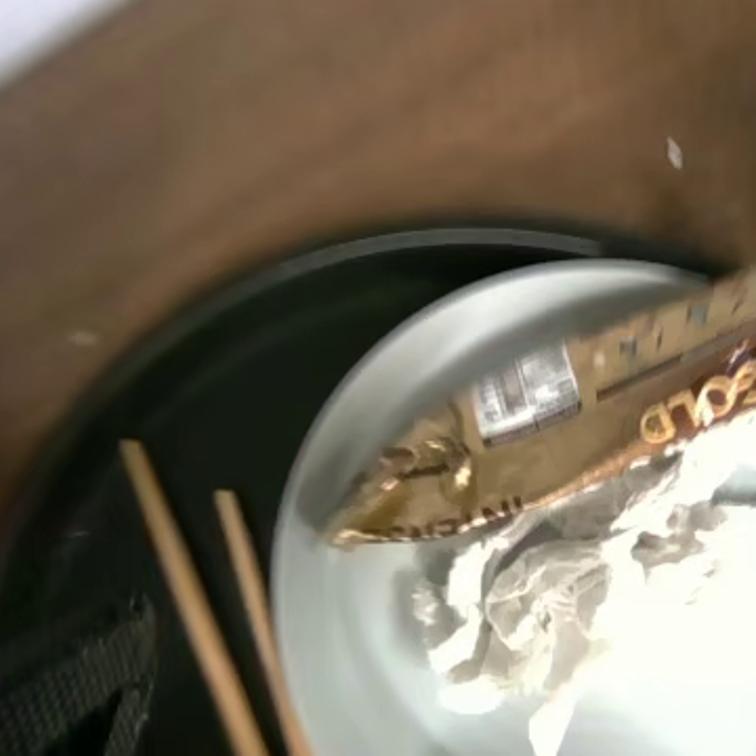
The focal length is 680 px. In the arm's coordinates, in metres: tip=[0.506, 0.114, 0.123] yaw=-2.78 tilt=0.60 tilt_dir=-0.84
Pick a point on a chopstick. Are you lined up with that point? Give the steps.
Chopstick: pixel (177, 565)
Where the gripper would land if lowered straight down: (567, 539)
Error right in the image: about -0.136 m
Error up in the image: about -0.013 m
Image right, in the arm's axes = (cos(yaw), sin(yaw)) = (cos(-2.78), sin(-2.78)) = (-0.935, -0.354)
Image up, in the arm's axes = (-sin(yaw), cos(yaw)) = (0.354, -0.935)
Move = error right * image right + error up * image up = -0.136 * (-0.935, -0.354) + (-0.013) * (0.354, -0.935) = (0.123, 0.060) m
New position = tip + move = (0.506, 0.114) + (0.123, 0.060) = (0.629, 0.174) m
Distance to move = sqrt(0.123^2 + 0.060^2) = 0.137 m
Lined up (within 0.02 m)? 0.137 >= 0.02, so no
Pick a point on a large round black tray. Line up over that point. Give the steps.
Large round black tray: pixel (215, 391)
Where the gripper would land if lowered straight down: (567, 539)
Error right in the image: about -0.125 m
Error up in the image: about 0.048 m
Image right, in the arm's axes = (cos(yaw), sin(yaw)) = (cos(-2.78), sin(-2.78)) = (-0.935, -0.354)
Image up, in the arm's axes = (-sin(yaw), cos(yaw)) = (0.354, -0.935)
Move = error right * image right + error up * image up = -0.125 * (-0.935, -0.354) + 0.048 * (0.354, -0.935) = (0.134, -0.001) m
New position = tip + move = (0.506, 0.114) + (0.134, -0.001) = (0.640, 0.113) m
Distance to move = sqrt(0.134^2 + (-0.001)^2) = 0.134 m
Lined up already (within 0.02 m)? 0.134 >= 0.02, so no
